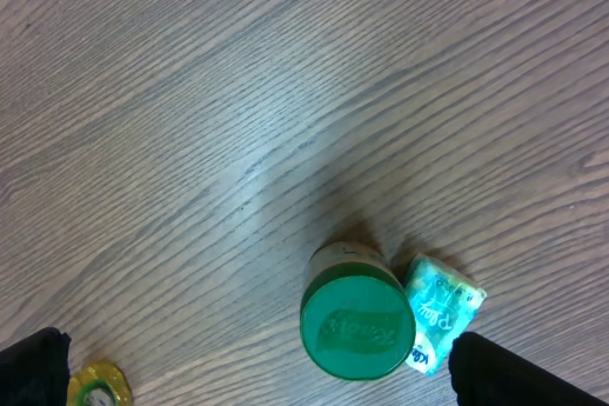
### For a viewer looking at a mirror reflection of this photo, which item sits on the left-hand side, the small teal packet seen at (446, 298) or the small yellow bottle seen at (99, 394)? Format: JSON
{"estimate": "the small teal packet"}

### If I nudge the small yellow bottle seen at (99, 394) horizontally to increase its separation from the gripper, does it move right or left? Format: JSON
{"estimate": "left"}

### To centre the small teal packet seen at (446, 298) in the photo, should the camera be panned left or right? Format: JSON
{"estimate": "right"}

